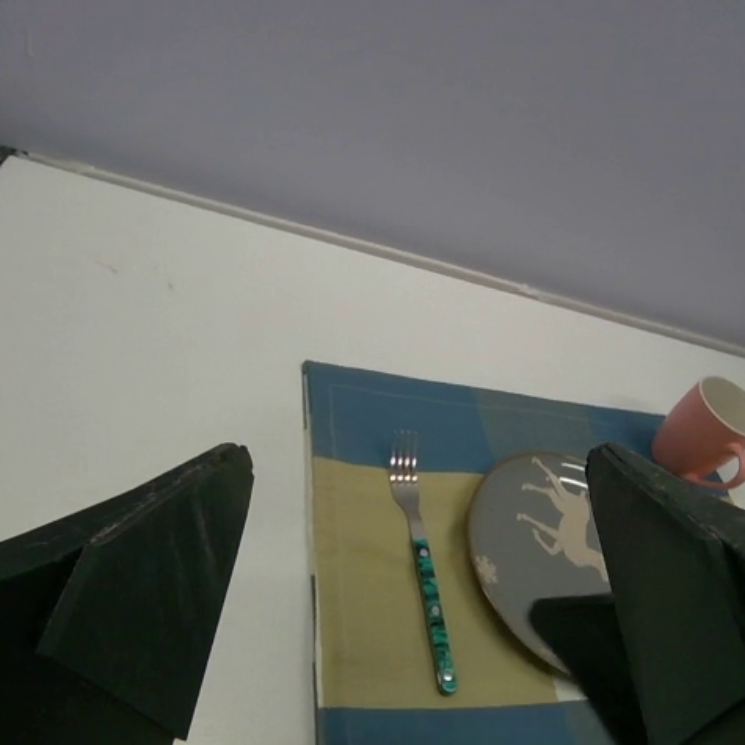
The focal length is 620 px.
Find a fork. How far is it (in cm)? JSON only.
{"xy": [405, 439], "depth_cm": 55.7}
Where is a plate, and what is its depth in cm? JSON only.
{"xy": [530, 529], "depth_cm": 53.7}
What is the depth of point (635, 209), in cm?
75.2
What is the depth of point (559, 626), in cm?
25.5
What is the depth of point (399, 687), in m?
0.412
